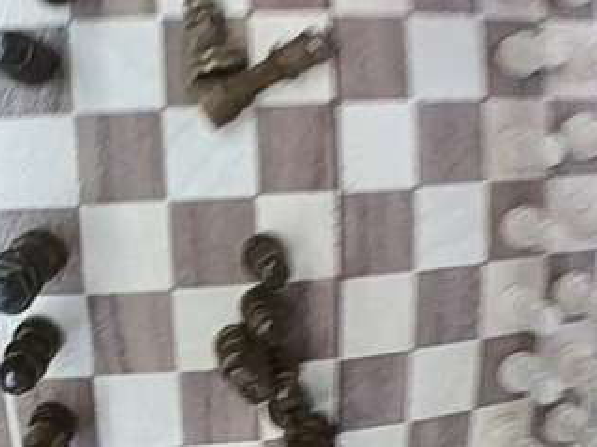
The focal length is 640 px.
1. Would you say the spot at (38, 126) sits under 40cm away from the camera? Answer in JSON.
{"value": true}
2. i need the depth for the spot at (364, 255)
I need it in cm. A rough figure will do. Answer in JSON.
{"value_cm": 23}
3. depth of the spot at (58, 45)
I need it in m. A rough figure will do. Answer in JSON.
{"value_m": 0.19}
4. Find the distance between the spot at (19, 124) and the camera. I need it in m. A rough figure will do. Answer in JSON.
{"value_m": 0.19}
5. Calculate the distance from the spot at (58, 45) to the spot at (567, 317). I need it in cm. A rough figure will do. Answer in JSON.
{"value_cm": 22}
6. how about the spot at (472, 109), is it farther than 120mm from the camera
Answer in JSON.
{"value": true}
